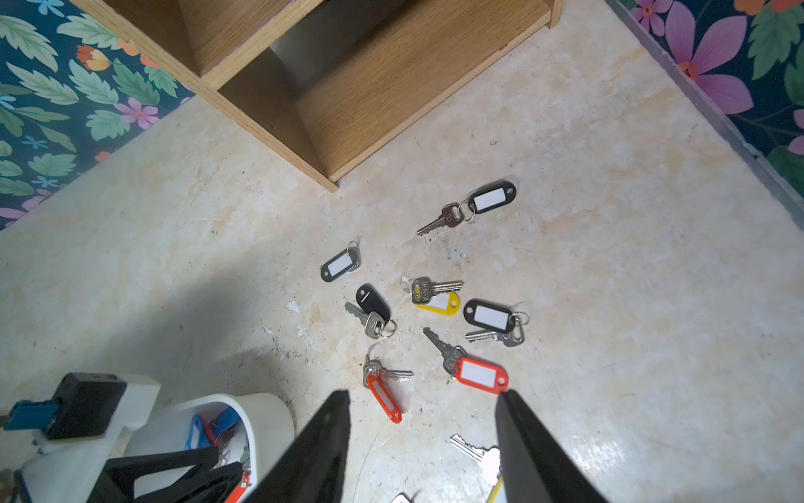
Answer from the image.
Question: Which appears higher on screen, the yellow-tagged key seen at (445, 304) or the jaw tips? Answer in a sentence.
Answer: In the picture, the yellow-tagged key seen at (445, 304) appears higher than the jaw tips.

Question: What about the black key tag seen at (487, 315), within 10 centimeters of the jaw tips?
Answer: No

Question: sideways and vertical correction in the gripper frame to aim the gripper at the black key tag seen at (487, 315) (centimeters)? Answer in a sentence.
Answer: Move the gripper 7.0 centimeters to the right and 8.5 centimeters down.

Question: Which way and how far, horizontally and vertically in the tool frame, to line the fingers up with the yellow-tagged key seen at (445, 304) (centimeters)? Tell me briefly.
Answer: You'd move 3.3 centimeters to the right and 8.6 centimeters down.

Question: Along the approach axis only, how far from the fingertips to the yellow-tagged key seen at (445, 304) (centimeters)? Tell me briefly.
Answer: Roughly 16.5 centimeters.

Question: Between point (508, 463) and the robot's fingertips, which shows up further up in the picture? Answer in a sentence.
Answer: The robot's fingertips are further up in the picture.

